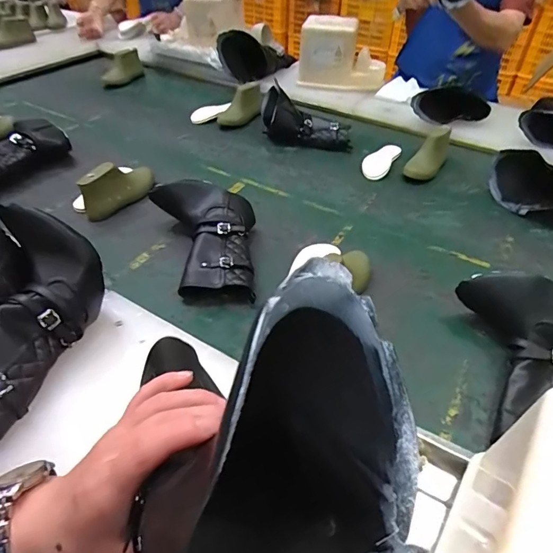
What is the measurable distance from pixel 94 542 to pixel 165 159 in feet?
3.219

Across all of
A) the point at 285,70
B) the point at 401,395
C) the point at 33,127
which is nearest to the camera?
the point at 401,395

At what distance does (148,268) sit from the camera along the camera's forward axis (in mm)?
701

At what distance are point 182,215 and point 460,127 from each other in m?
0.719

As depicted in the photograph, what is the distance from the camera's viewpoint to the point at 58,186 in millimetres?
867

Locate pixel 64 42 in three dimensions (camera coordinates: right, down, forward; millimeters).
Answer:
(-774, -857, 1522)

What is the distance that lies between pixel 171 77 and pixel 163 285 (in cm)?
100.6

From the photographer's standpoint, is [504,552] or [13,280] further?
[13,280]

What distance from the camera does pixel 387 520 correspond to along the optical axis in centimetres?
18.5

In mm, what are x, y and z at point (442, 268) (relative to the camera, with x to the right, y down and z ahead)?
(284, -13, 714)

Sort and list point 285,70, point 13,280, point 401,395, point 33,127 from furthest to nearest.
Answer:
point 285,70 → point 33,127 → point 13,280 → point 401,395

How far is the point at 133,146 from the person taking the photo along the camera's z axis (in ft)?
3.503

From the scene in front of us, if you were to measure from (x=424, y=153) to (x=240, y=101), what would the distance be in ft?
1.716

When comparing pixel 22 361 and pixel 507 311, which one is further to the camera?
pixel 507 311

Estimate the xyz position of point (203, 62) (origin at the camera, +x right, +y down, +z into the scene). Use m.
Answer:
(-0.236, -0.693, 1.346)

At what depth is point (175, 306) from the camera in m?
0.642

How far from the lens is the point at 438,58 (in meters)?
1.291

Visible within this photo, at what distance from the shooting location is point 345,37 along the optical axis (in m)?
1.159

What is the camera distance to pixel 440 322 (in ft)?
2.036

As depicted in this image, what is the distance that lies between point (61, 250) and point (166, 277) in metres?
0.205

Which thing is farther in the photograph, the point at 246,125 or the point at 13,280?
the point at 246,125

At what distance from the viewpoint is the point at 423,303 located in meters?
0.645
